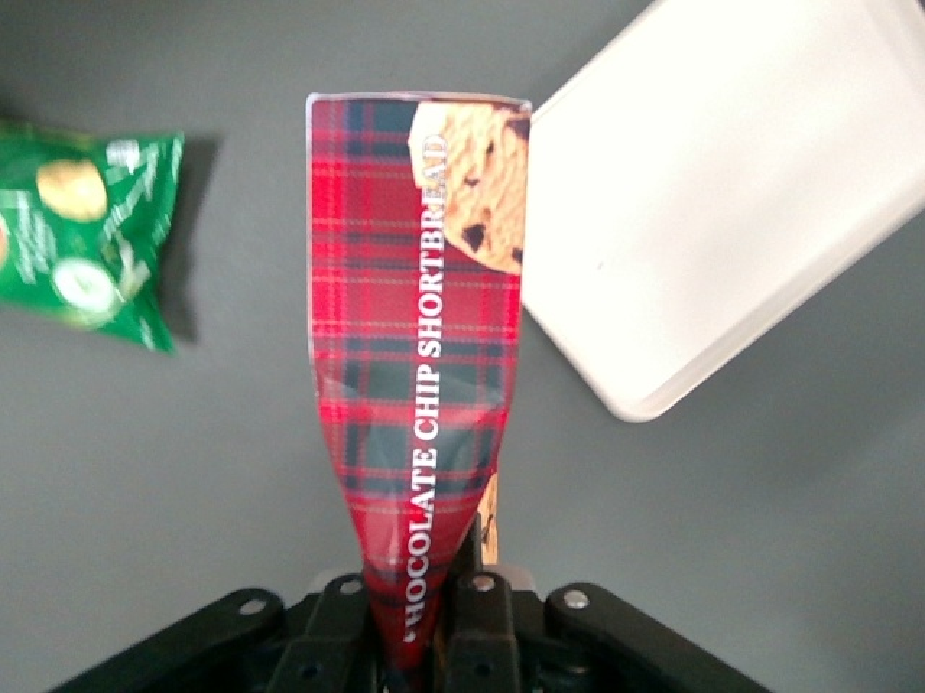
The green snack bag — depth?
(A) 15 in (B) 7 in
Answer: (A) 15 in
